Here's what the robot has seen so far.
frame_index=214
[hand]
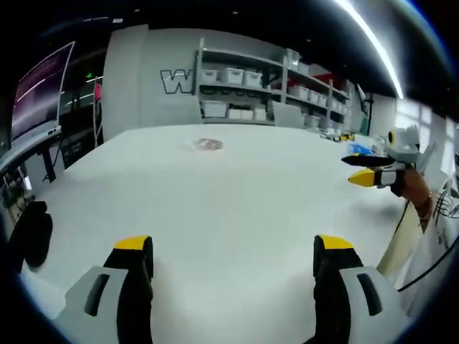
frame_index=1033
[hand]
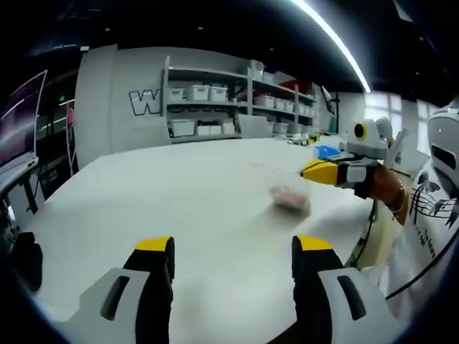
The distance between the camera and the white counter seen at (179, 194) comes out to 311 mm.
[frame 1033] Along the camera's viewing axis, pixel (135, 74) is 1886 mm out.
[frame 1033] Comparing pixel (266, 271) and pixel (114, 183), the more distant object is pixel (114, 183).
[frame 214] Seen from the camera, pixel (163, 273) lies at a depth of 103 mm.
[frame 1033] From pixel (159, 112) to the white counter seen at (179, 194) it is 2682 mm.
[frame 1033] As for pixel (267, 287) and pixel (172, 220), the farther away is pixel (172, 220).
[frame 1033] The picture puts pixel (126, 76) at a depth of 1789 mm.
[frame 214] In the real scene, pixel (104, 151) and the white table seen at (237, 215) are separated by 585 mm, point to point.
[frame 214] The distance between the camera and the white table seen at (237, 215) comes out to 189 mm.
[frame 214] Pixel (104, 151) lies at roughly 435 mm from the camera.
